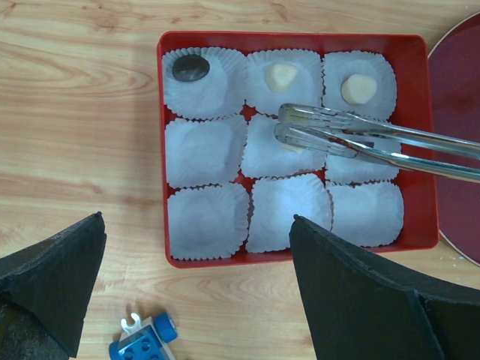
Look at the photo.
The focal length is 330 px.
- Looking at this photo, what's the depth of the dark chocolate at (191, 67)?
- 311 mm
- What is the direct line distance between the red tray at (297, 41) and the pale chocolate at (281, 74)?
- 33 mm
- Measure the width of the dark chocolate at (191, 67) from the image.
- 26 mm
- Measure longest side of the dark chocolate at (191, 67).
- 37 mm
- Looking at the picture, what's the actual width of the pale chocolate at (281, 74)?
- 31 mm
